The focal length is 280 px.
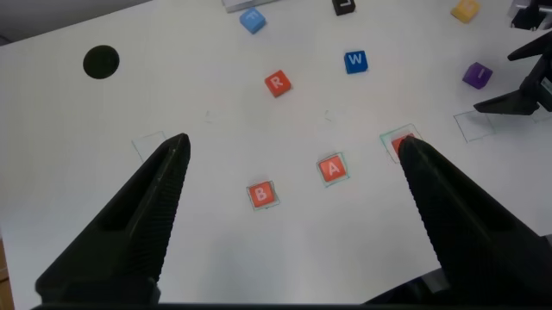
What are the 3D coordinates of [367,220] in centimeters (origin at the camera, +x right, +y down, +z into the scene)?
(14.1, 9.6, 40.5)

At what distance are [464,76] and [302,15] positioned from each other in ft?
0.907

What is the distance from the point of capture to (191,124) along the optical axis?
430 millimetres

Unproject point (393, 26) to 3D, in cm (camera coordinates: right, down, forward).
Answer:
(20.3, -21.2, 45.7)

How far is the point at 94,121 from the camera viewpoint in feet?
1.416

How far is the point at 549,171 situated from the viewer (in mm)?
416

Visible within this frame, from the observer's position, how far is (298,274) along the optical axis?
392 mm

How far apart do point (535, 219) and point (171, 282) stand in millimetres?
535

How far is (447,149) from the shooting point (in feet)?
1.386

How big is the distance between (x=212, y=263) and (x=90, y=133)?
27.4 cm

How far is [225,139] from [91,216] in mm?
227

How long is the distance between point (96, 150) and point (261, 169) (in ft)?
0.839

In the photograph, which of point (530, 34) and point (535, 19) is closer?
point (535, 19)

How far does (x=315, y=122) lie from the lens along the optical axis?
430 millimetres

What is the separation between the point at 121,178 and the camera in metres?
0.417

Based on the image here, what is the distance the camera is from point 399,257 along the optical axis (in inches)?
15.58

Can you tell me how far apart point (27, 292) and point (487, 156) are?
0.701 metres

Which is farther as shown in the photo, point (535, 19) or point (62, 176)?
point (62, 176)

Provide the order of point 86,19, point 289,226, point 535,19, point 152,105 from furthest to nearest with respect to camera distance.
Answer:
1. point 86,19
2. point 152,105
3. point 289,226
4. point 535,19

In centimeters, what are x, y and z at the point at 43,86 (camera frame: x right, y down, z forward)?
(-36.5, -10.9, 44.2)

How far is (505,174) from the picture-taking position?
0.416 meters

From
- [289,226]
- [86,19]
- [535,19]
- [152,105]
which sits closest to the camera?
[535,19]
